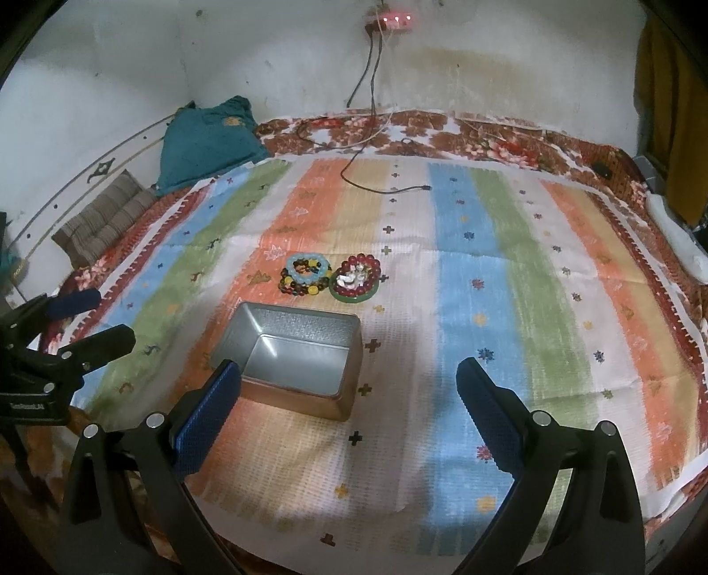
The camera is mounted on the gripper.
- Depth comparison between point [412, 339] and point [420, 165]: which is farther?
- point [420, 165]
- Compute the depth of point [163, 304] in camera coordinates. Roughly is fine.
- 387 mm
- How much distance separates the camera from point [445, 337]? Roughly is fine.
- 314 mm
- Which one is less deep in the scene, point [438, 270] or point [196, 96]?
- point [438, 270]
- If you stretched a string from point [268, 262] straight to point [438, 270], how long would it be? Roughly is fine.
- 269 mm
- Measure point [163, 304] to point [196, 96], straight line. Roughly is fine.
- 1180 mm
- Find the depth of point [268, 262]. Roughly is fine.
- 433 mm
